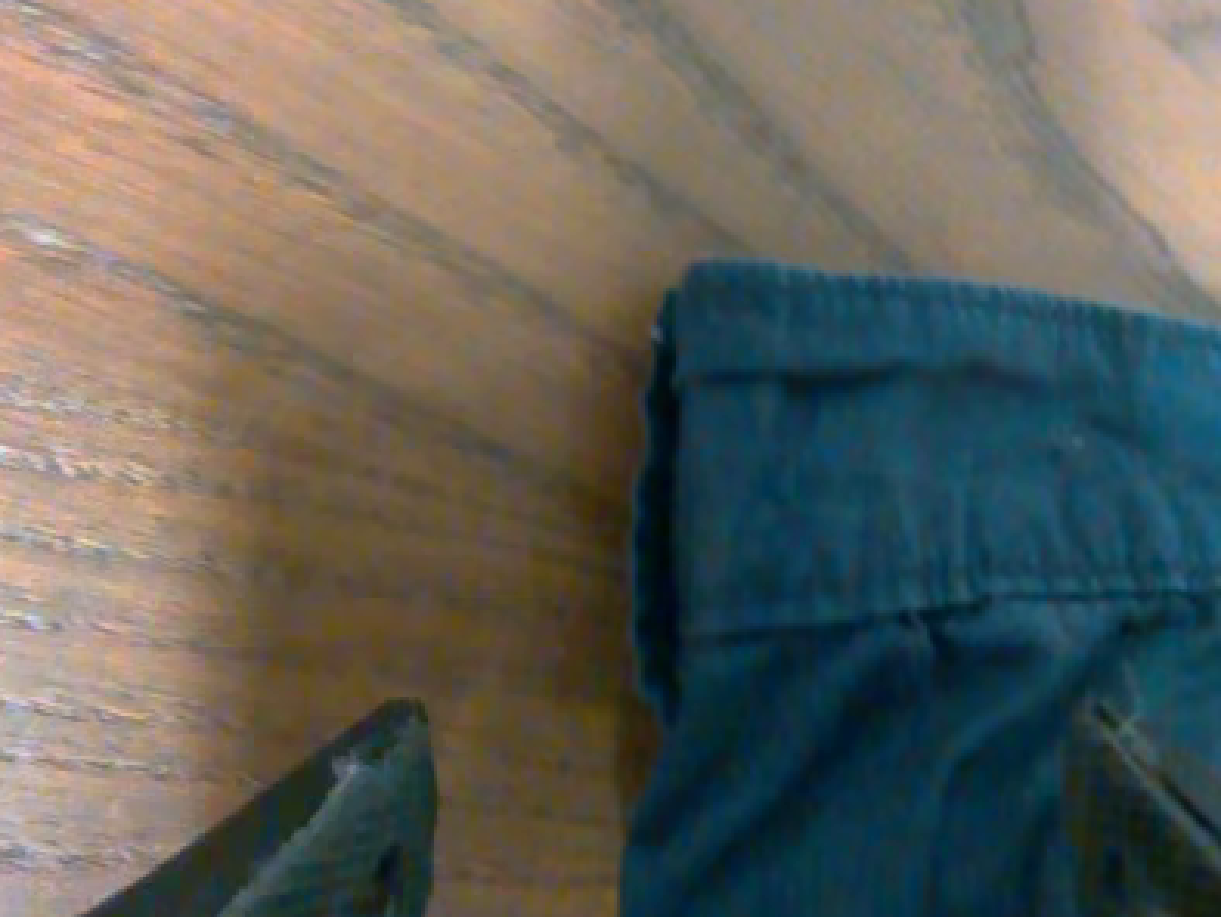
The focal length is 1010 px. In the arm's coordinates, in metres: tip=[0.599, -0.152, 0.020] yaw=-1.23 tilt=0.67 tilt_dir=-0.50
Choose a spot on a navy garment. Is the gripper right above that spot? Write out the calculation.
Navy garment: at (1014, 503)
Where the gripper would land: (649, 720)
Error right in the picture: about 0.049 m
Error up in the picture: about 0.023 m
Picture right, in the arm's axes = (cos(yaw), sin(yaw)) = (cos(-1.23), sin(-1.23)) = (0.334, -0.942)
Picture up, in the arm's axes = (-sin(yaw), cos(yaw)) = (0.942, 0.334)
Move = error right * picture right + error up * picture up = 0.049 * (0.334, -0.942) + 0.023 * (0.942, 0.334) = (0.038, -0.038) m
New position = tip + move = (0.599, -0.152) + (0.038, -0.038) = (0.637, -0.190) m
Length of the move = sqrt(0.038^2 + (-0.038)^2) = 0.054 m
Lined up (within 0.02 m)? 0.054 >= 0.02, so no
